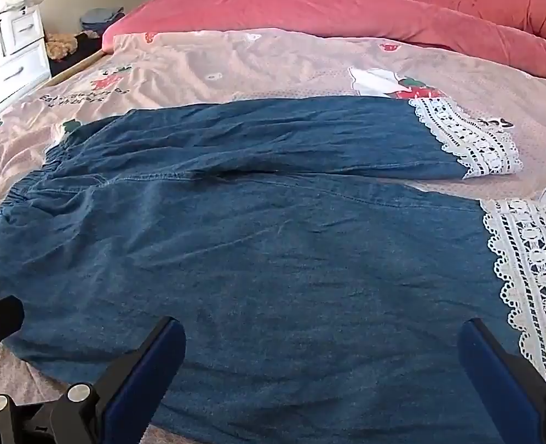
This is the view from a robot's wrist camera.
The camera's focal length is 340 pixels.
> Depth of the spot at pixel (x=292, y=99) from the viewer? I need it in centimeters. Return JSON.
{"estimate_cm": 39.8}
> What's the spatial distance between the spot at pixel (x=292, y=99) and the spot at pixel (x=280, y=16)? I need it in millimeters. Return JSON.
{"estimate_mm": 441}
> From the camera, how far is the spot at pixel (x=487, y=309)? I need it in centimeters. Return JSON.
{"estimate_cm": 15.8}
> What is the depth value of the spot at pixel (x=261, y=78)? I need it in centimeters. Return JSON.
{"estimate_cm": 49.6}
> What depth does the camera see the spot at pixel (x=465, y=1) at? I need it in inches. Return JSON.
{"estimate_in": 32.9}
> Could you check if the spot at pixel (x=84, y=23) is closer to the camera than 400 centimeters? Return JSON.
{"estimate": true}
